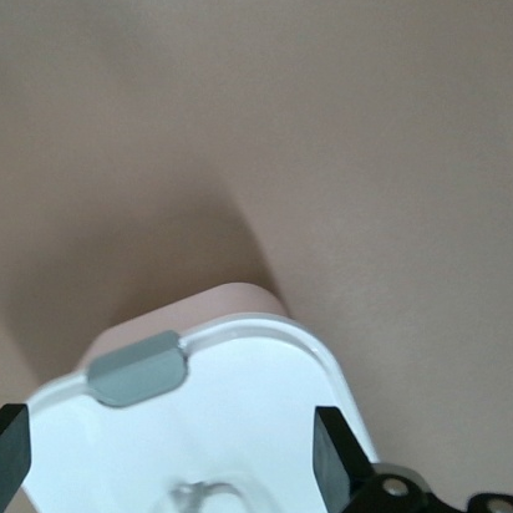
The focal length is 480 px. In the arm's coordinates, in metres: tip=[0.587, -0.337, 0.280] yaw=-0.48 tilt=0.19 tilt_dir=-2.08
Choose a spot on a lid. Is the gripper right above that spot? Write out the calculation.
Lid: at (223, 407)
Where the gripper would land: (192, 232)
Gap right in the image ~ 0.022 m
Gap up in the image ~ -0.080 m
Image right, in the arm's axes = (cos(yaw), sin(yaw)) = (cos(-0.48), sin(-0.48)) = (0.887, -0.462)
Image up, in the arm's axes = (-sin(yaw), cos(yaw)) = (0.462, 0.887)
Move = gap right * image right + gap up * image up = 0.022 * (0.887, -0.462) + (-0.080) * (0.462, 0.887) = (-0.017, -0.081) m
New position = tip + move = (0.587, -0.337) + (-0.017, -0.081) = (0.570, -0.418) m
Distance to move = sqrt((-0.017)**2 + (-0.081)**2) = 0.083 m
Lined up (within 0.02 m)? 0.083 >= 0.02, so no
